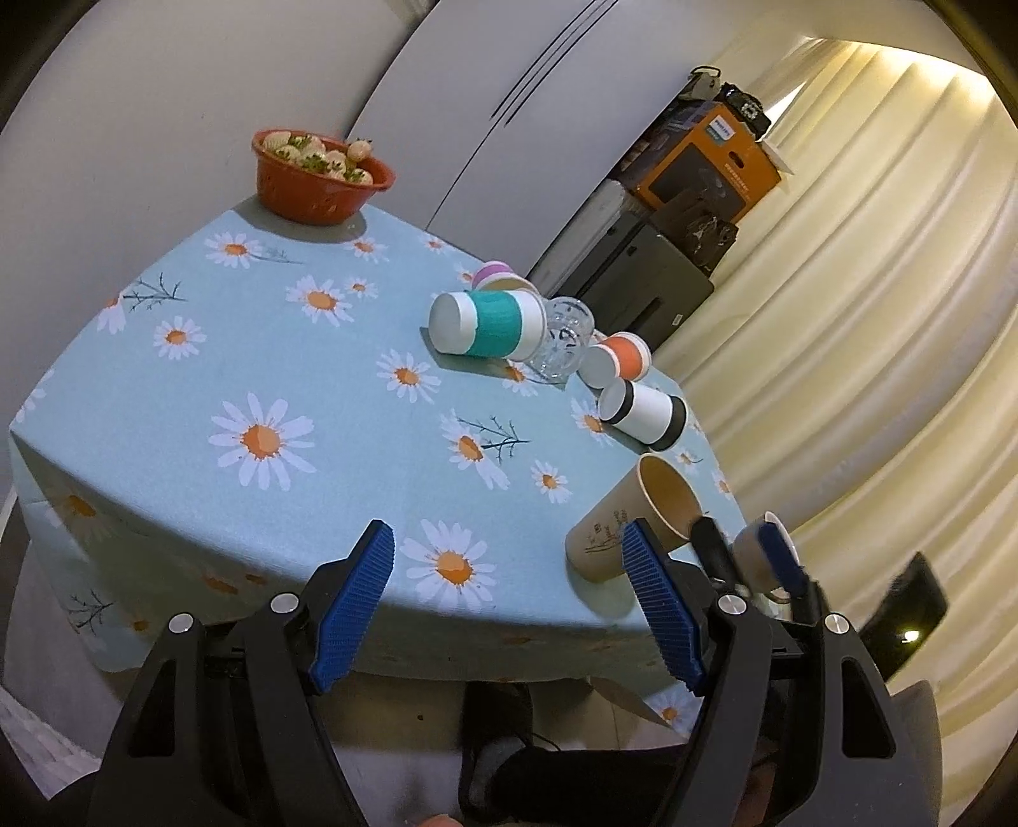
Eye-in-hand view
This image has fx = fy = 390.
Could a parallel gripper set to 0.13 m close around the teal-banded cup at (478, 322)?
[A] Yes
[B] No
[A] Yes
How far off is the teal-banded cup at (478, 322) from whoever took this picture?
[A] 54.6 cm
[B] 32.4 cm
[B] 32.4 cm
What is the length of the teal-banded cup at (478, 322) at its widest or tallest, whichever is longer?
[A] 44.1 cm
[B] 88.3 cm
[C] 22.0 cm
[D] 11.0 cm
[D] 11.0 cm
